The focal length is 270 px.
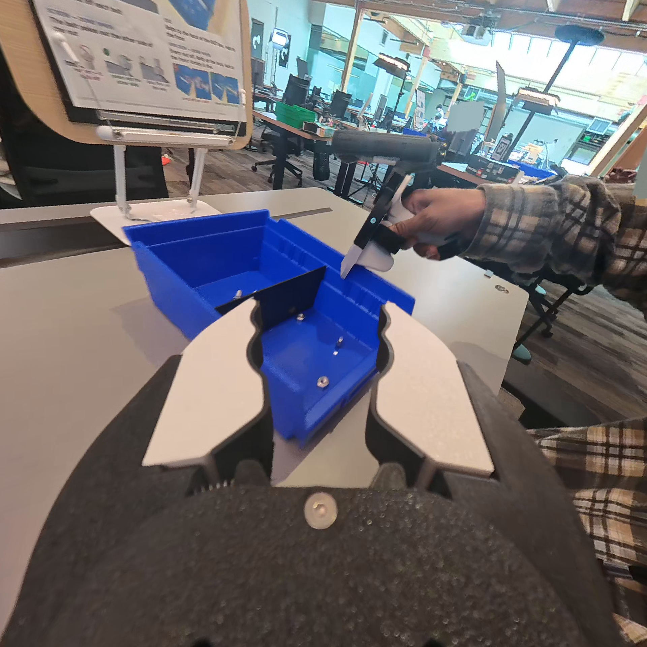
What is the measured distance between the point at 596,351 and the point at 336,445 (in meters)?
2.804

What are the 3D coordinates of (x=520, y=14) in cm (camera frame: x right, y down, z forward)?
(348.4, -547.2, 481.0)

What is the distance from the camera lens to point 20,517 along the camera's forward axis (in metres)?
0.186

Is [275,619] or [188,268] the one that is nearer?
[275,619]

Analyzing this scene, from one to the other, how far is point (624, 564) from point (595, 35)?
3.992 m

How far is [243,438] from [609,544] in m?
0.363

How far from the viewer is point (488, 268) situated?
1.873 metres

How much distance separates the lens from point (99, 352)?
0.964 ft

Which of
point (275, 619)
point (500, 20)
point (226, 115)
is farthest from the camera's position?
point (500, 20)

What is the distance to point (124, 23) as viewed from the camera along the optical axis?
13.30 inches

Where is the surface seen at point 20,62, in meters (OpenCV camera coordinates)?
(-0.323, -0.278, 0.290)

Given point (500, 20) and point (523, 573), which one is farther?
point (500, 20)

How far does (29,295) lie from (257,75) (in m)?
4.948

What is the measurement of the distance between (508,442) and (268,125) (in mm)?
3107

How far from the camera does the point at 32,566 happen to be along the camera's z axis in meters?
0.046

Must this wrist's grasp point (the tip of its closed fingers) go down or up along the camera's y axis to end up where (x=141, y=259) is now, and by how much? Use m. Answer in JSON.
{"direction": "up", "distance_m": 0.061}

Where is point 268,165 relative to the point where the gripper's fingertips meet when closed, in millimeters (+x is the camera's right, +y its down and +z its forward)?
(-790, -2256, 3752)

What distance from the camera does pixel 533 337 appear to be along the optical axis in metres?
2.060

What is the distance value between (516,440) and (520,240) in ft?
0.984

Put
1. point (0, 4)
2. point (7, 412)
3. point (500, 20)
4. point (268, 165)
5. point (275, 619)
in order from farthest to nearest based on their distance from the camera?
point (500, 20) > point (268, 165) > point (0, 4) > point (7, 412) > point (275, 619)

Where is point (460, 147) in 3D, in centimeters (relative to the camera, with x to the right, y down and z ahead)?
(141.7, -181.8, 280.8)

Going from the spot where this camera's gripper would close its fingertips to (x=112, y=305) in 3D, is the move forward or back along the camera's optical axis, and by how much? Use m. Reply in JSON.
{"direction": "forward", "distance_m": 0.202}

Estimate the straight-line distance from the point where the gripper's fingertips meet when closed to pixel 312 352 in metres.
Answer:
0.220

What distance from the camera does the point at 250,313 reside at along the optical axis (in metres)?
0.112

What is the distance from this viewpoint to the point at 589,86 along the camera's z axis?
4.659m

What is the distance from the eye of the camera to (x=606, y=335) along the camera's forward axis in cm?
237.4

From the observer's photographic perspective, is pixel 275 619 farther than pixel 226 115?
No
